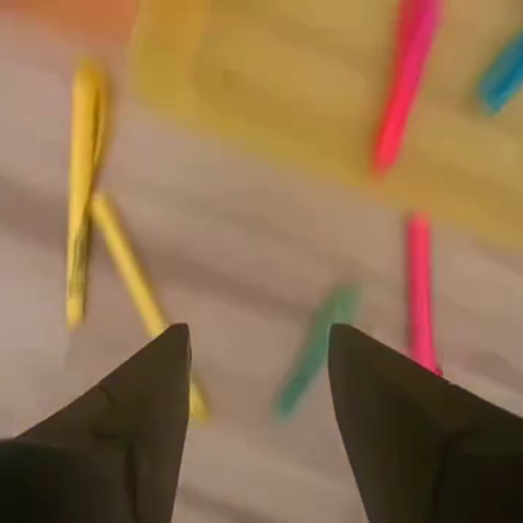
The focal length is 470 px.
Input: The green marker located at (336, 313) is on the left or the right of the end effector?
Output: right
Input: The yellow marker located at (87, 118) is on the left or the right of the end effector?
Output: left
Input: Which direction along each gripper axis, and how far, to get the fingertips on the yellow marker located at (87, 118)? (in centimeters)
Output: left: 7.5 centimeters / up: 4.2 centimeters / forward: 14.8 centimeters
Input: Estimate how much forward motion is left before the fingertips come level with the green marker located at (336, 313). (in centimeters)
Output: 12.8 centimeters
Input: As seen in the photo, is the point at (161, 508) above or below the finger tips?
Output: below
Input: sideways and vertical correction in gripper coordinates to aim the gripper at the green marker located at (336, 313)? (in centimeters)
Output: right: 5.2 centimeters / down: 5.6 centimeters
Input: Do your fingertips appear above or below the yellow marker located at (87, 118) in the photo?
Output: below
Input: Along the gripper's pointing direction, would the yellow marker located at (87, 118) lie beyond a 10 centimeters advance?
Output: yep
